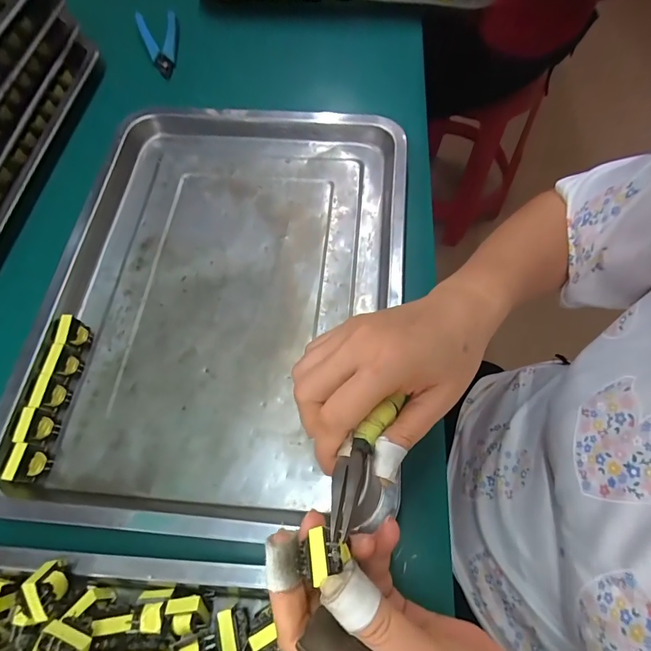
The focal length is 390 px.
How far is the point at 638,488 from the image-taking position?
0.708 ft

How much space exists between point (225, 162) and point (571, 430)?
396 millimetres

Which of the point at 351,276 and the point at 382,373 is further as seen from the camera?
the point at 351,276

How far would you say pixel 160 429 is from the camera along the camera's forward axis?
11.43 inches

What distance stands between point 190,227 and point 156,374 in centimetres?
15.0

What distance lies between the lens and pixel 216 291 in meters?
0.34

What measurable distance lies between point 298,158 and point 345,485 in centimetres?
33.6

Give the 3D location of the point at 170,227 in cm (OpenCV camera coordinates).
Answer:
(-14.8, -9.3, 37.7)

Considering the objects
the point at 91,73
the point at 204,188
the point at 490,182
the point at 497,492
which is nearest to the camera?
the point at 497,492

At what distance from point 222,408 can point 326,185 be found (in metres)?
0.24

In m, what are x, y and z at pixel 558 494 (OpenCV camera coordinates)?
(0.170, 0.124, 0.273)

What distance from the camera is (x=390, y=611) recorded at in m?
0.16

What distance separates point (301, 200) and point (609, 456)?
0.32m

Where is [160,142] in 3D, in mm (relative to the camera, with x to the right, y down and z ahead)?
(-172, -190, 417)

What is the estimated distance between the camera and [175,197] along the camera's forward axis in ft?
1.29

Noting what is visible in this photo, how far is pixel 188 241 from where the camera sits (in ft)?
1.22

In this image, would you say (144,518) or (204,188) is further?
(204,188)

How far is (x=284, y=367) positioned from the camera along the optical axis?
1.008ft

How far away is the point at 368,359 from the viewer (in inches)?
8.01

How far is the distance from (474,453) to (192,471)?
267mm

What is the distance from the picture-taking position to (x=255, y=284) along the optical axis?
34.5 cm

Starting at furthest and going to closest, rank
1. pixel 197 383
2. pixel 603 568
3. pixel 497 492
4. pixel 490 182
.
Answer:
1. pixel 490 182
2. pixel 497 492
3. pixel 197 383
4. pixel 603 568

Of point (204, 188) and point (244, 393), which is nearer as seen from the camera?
point (244, 393)
